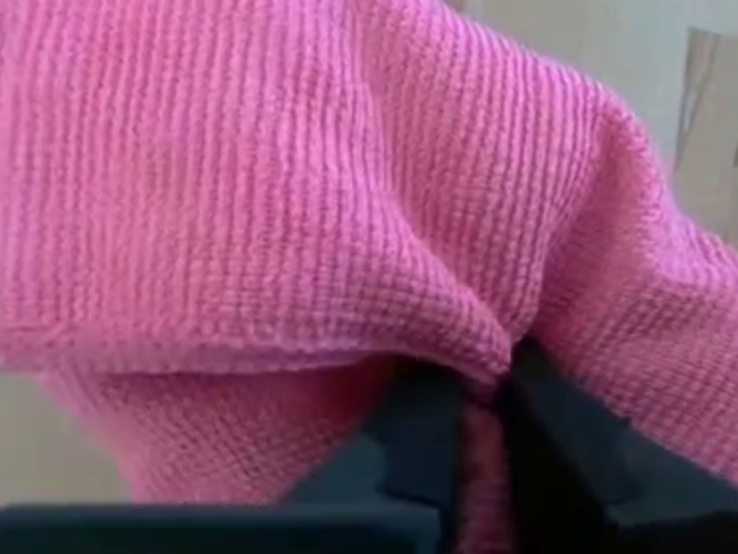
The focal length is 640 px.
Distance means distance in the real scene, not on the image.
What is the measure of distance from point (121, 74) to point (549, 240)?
2.50 inches

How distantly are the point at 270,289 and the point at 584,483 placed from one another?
0.042 metres

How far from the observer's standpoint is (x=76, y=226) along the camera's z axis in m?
0.086

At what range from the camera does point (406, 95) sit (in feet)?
0.311

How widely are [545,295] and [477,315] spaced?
0.016 meters

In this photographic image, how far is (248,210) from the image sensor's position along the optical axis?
0.269 ft

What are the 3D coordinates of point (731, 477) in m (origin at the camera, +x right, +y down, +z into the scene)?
(0.050, 0.028, 0.085)

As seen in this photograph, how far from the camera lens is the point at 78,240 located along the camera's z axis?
8.6 cm

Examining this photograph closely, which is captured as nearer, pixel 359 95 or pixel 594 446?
pixel 594 446

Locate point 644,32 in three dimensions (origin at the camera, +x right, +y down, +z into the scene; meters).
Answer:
(0.057, -0.051, 0.128)

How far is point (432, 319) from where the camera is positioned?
8.3cm

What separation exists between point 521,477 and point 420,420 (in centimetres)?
2.1

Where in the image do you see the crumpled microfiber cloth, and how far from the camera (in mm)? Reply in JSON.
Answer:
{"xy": [279, 206], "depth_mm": 82}

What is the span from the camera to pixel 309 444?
9.1 cm

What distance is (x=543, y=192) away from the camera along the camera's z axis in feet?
0.300

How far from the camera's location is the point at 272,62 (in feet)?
0.290

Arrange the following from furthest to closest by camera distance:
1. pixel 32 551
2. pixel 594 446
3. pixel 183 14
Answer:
pixel 183 14 > pixel 594 446 > pixel 32 551

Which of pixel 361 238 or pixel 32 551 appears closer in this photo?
pixel 32 551
